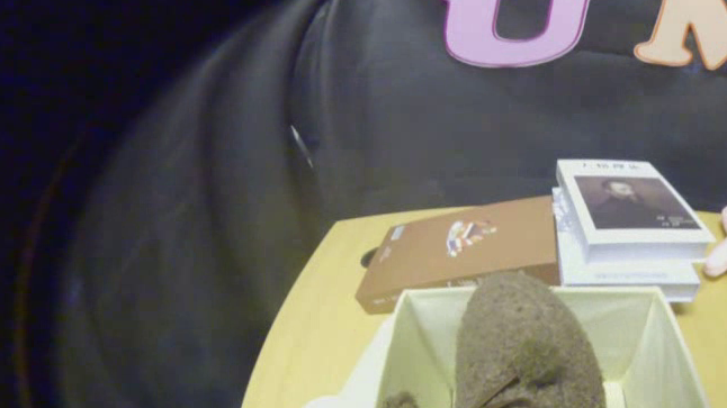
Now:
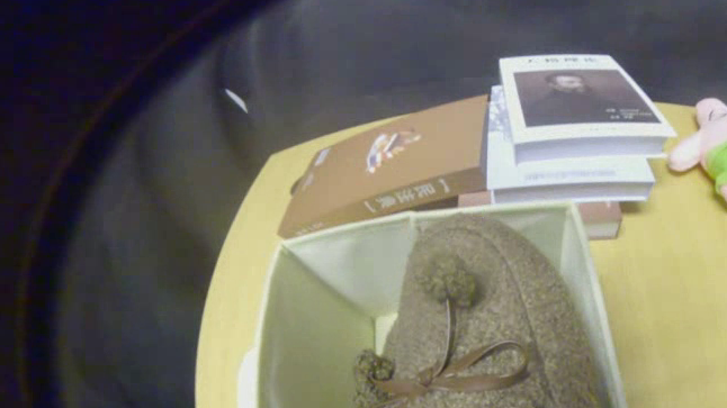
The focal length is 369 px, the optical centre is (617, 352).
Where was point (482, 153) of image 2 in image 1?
[556, 251]
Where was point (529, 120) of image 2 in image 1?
[596, 223]
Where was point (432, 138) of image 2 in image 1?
[506, 232]
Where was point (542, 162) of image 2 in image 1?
[609, 263]
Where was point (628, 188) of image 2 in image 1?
[679, 289]
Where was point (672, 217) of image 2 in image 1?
[712, 319]
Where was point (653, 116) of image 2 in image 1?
[694, 223]
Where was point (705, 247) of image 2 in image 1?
out of view
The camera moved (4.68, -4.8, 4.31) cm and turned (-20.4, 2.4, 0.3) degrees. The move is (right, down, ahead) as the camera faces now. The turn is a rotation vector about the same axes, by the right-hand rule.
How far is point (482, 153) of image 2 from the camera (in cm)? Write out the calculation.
In image 1: (556, 251)
Lens distortion: too large to triangulate
Depth by eye ≈ 31.2 cm
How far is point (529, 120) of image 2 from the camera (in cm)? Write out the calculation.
In image 1: (596, 223)
Lens distortion: too large to triangulate
Depth by eye ≈ 30.1 cm
